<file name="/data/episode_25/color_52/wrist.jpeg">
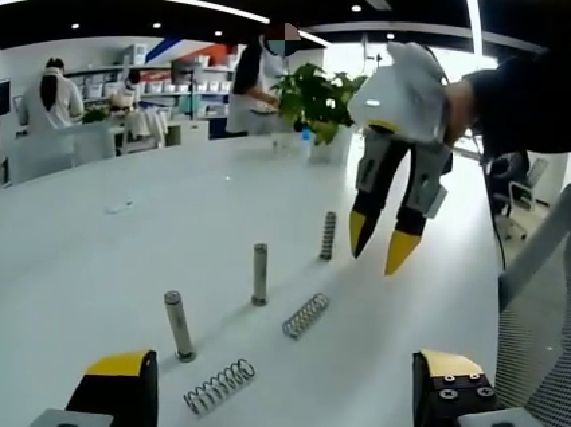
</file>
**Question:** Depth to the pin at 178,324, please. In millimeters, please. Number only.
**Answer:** 169

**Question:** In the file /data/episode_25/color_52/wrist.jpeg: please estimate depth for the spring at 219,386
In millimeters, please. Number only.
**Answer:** 162

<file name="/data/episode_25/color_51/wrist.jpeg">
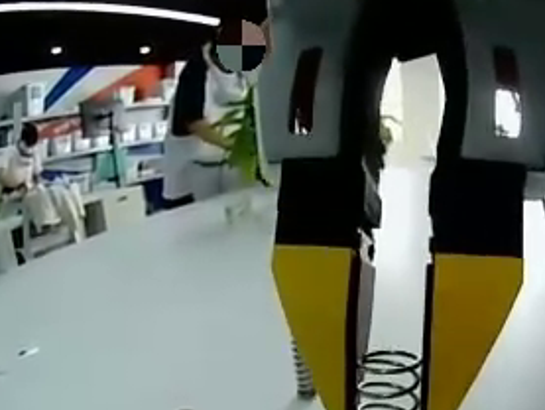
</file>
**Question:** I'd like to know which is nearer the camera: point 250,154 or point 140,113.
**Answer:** point 250,154

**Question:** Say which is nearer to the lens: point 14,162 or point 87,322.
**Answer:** point 87,322

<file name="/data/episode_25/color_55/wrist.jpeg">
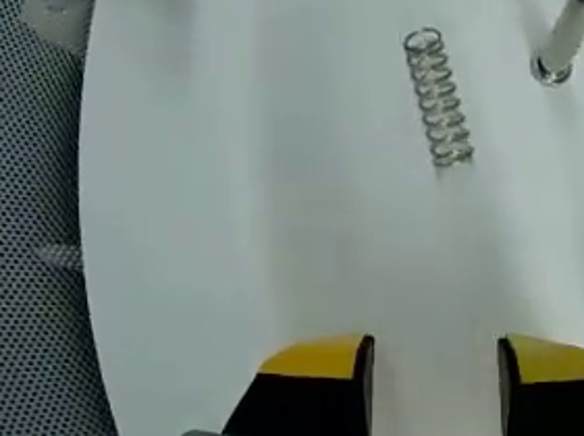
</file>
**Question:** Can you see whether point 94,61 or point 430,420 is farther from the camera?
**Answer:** point 94,61

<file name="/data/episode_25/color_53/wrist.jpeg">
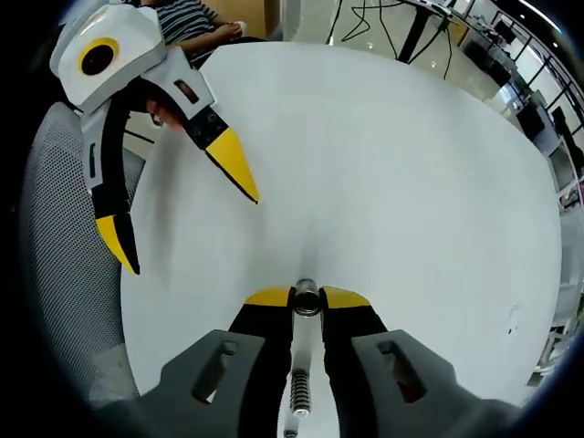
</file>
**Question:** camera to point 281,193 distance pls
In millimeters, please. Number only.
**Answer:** 178

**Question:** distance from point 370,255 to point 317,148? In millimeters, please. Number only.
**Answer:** 119

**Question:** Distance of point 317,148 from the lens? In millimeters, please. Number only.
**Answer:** 196

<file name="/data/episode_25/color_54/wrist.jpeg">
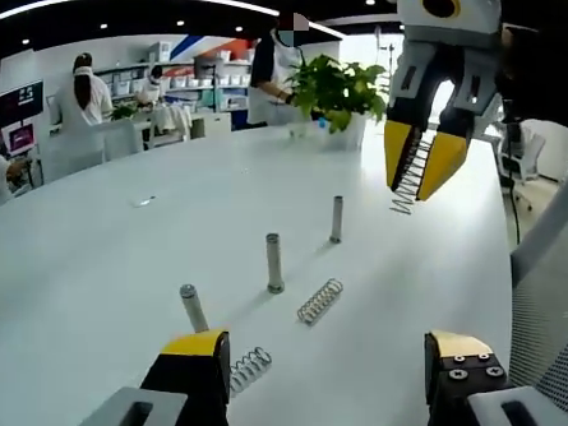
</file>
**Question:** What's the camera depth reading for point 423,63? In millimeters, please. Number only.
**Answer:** 170

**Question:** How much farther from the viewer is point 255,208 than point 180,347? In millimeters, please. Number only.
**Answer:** 349

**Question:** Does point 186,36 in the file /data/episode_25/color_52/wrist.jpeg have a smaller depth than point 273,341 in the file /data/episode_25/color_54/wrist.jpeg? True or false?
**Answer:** false

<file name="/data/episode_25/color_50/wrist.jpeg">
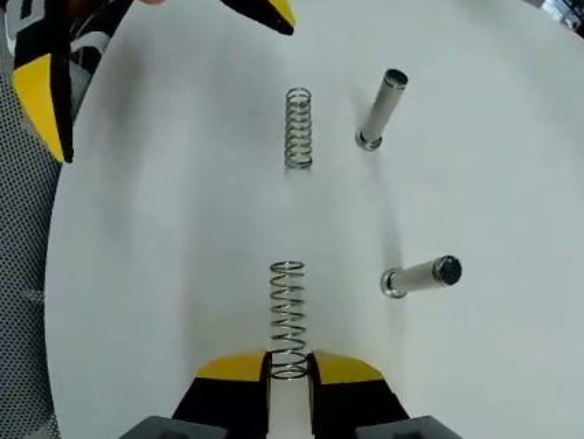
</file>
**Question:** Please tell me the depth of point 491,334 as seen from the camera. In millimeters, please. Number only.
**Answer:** 144

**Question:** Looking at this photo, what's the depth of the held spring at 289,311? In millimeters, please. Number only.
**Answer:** 144

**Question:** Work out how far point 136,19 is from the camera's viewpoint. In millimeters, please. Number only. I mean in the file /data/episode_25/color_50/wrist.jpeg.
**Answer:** 239

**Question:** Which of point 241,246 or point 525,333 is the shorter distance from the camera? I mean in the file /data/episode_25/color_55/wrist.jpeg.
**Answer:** point 525,333

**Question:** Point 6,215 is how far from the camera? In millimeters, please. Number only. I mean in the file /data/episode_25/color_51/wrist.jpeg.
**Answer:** 2088

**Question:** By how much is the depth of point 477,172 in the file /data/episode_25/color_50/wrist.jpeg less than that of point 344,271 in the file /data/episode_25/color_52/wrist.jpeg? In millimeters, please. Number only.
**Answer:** 131

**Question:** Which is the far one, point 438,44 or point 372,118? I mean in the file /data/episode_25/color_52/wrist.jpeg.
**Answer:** point 438,44

